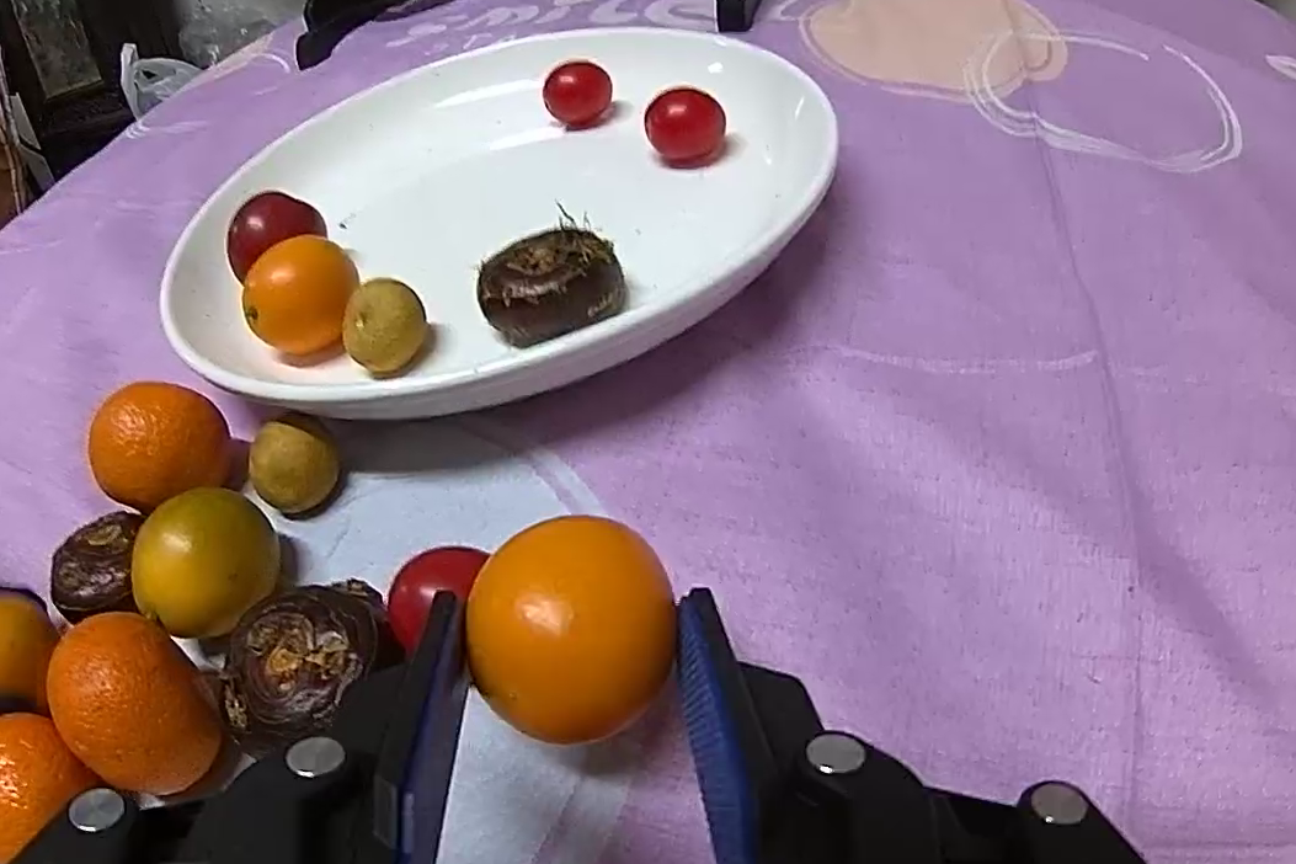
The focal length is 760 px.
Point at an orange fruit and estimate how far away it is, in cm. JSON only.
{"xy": [571, 630], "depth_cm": 10.9}
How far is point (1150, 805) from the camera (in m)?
0.10
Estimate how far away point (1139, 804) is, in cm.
10.3
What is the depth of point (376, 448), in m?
0.22
